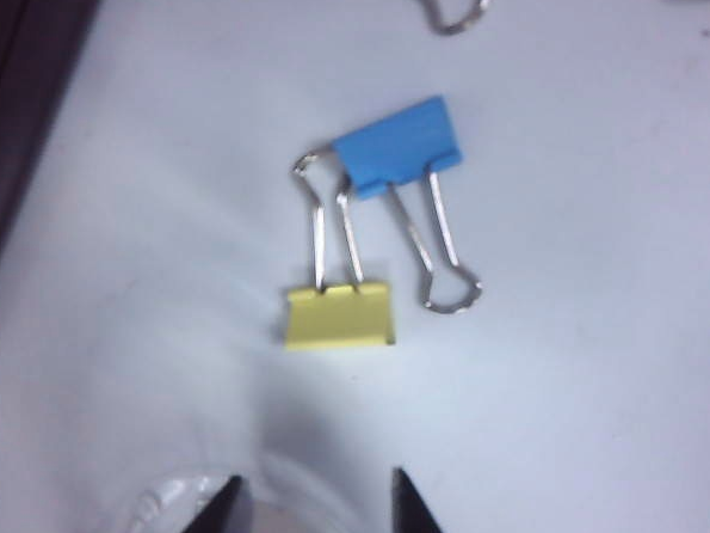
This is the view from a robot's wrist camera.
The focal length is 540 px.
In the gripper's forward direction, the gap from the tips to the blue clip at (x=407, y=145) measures 0.054 metres.
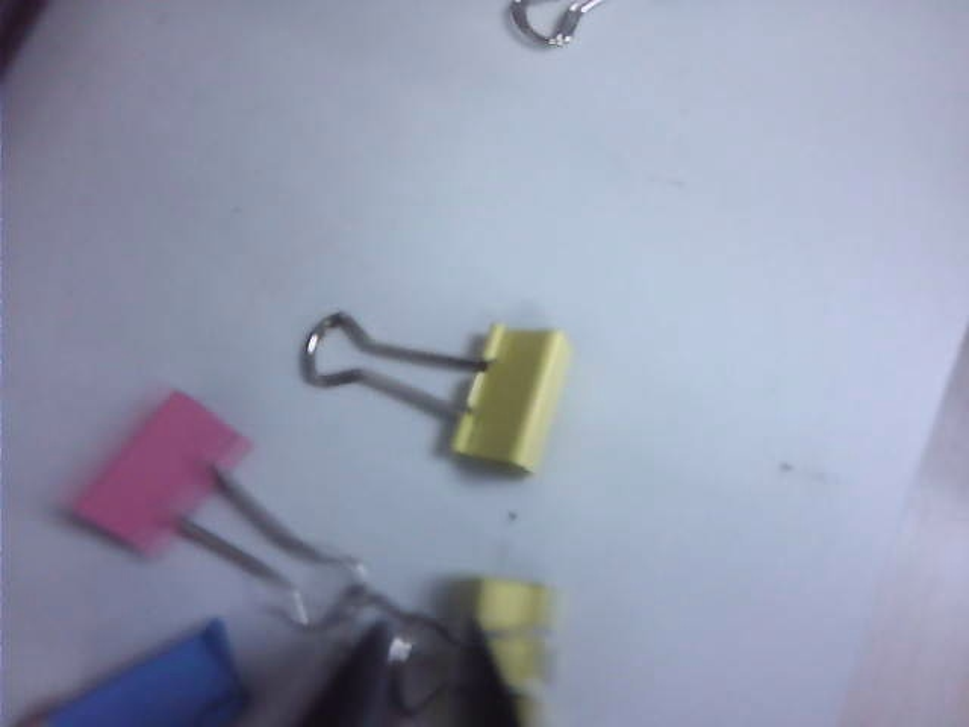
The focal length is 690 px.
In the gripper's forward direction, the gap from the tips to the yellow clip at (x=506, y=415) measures 0.039 metres.
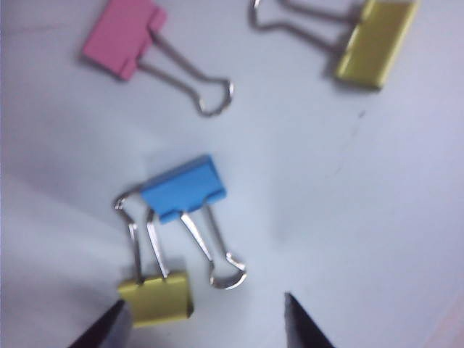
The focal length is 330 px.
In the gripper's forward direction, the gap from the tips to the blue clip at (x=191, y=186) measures 0.030 metres.
